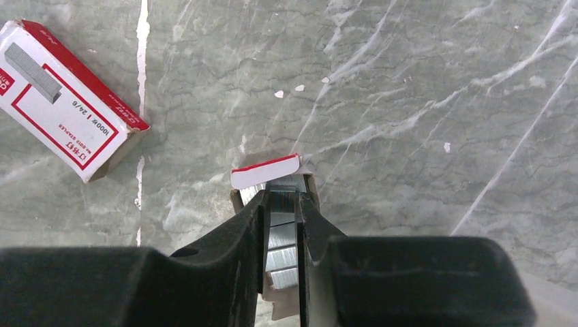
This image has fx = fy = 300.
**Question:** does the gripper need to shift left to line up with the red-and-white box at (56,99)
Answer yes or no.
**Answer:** yes

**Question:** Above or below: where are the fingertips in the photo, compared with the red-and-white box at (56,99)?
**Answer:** below

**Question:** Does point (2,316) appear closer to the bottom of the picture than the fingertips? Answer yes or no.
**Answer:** yes

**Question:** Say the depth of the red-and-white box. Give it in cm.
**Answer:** 13.4 cm

